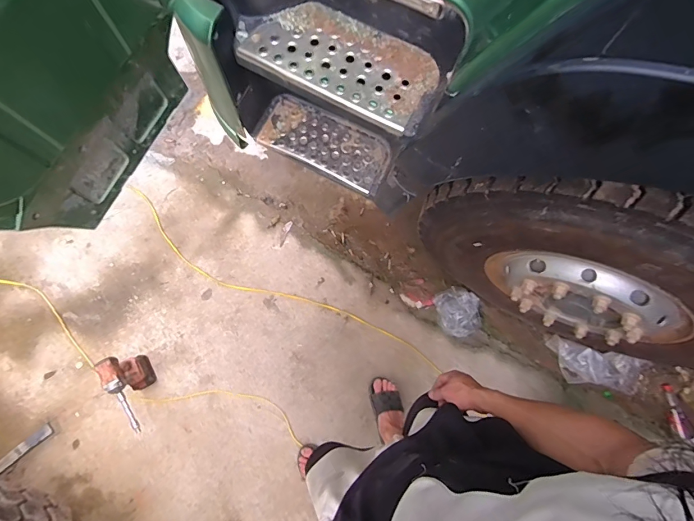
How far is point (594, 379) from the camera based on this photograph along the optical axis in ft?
5.988

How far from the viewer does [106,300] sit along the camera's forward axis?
63.54 inches

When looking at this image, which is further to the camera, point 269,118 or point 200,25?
point 269,118

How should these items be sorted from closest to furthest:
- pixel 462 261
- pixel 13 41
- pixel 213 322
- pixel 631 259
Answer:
pixel 13 41 < pixel 631 259 < pixel 462 261 < pixel 213 322

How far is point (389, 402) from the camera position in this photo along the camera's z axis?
4.864 ft

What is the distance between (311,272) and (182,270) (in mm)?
549

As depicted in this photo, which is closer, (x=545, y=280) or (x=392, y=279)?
(x=545, y=280)

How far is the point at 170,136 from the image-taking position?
2.009m

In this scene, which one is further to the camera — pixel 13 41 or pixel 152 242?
pixel 152 242

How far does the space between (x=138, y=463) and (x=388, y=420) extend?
95.7 cm

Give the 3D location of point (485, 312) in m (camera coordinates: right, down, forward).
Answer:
(0.636, 0.241, 1.810)

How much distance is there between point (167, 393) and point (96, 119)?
3.665 ft

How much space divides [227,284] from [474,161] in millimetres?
1228

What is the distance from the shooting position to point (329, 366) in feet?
5.202

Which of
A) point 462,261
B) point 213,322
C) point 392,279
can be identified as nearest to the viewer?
point 462,261

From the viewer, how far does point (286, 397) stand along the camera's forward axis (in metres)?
1.528

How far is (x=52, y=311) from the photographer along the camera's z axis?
1.589 metres

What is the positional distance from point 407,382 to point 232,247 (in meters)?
0.944

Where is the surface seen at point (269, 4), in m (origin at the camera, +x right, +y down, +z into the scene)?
(-0.180, -0.596, 0.918)

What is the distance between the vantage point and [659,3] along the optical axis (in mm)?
402

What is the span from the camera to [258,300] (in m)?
1.647

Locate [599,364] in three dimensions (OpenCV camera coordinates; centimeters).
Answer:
(116.7, 47.9, 182.3)

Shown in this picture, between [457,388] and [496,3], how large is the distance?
698mm
